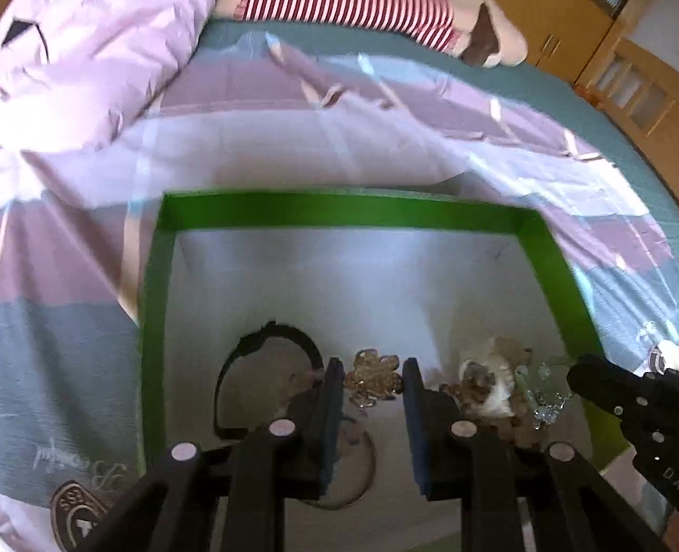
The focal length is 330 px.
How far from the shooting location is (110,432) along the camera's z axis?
150mm

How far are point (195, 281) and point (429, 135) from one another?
0.282 meters

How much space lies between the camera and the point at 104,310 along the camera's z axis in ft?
0.621

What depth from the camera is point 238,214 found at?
0.615 ft

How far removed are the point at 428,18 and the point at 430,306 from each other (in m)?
0.778

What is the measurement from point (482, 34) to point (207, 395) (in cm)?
93.4

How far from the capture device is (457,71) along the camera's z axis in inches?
23.32

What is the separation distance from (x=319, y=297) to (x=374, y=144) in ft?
0.683

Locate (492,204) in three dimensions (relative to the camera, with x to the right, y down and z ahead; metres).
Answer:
(0.111, -0.053, 0.215)

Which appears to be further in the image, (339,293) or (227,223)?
(339,293)

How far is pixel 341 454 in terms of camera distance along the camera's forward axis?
0.573 ft

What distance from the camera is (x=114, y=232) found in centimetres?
22.3

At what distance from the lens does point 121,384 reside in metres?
0.168

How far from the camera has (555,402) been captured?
0.153m

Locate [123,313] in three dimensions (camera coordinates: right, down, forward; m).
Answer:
(-0.154, 0.025, 0.192)

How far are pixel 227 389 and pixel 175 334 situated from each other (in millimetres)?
46

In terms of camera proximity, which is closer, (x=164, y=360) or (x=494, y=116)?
(x=164, y=360)

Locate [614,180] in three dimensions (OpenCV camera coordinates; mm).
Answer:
(597, -221, 501)

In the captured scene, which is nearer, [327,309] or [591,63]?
[327,309]

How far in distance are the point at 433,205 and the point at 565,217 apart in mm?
236

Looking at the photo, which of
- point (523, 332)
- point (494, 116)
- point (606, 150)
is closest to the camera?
point (523, 332)

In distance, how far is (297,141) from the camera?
0.323 m

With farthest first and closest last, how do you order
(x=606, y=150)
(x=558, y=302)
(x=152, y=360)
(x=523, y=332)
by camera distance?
(x=606, y=150)
(x=523, y=332)
(x=558, y=302)
(x=152, y=360)
